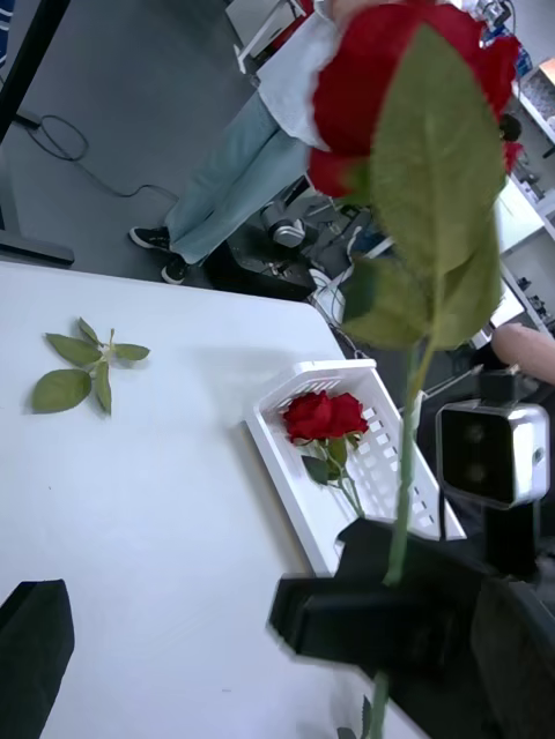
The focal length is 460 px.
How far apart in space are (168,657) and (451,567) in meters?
0.33

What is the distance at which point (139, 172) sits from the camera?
2.15m

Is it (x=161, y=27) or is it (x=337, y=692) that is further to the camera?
(x=161, y=27)

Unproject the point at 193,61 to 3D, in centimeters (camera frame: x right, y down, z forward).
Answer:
(-58.5, -221.8, 322.2)

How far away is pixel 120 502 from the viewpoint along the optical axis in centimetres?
44.6

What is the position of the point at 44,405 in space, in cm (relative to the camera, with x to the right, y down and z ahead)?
(-22.4, 3.5, 43.9)

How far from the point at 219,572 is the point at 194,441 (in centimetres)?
15.3

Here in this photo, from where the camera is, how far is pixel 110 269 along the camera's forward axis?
1.69m

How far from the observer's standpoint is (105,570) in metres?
0.40

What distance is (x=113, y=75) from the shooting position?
246.1cm

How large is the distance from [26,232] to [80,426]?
132.3 centimetres

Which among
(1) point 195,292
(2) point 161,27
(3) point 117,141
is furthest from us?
(2) point 161,27

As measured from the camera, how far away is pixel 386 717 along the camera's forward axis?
54.7cm

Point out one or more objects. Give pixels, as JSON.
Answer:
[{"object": "red flower", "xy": [404, 126]}]

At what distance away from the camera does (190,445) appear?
21.55 inches

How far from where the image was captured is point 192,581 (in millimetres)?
457

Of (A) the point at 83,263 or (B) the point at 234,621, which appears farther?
(A) the point at 83,263

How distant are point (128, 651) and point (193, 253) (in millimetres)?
1644
